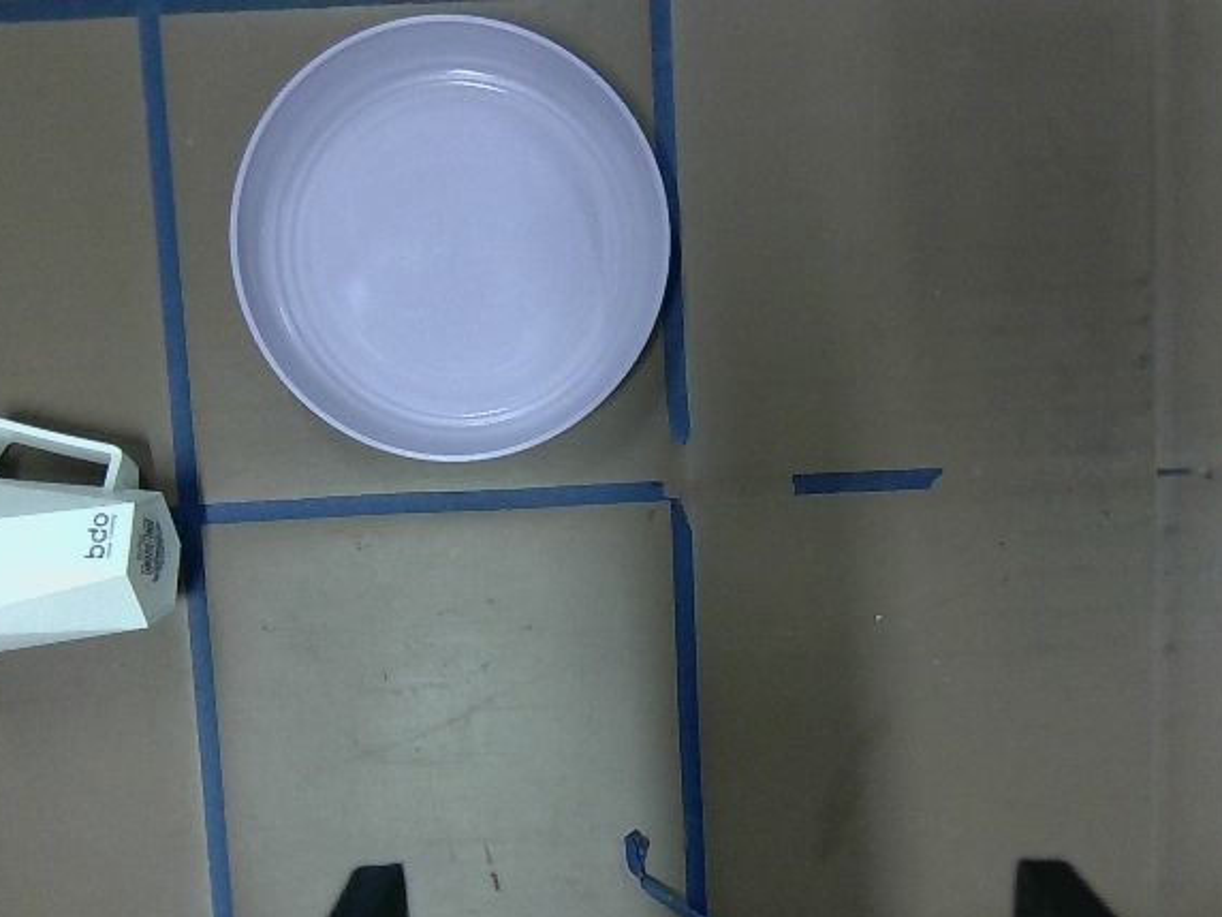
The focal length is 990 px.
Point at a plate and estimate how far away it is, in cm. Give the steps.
Position in the image: (451, 236)
Edges: (231, 238), (669, 238)
Span in the image = 669 - 231 = 438 px
Actual span ≈ 20.1 cm
Depth = focal length * actual span / span in the image = 990 * 20.1 / 438 = 45.4 cm
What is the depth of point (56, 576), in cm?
42.0
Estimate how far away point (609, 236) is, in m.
0.47
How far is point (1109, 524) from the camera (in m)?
0.49
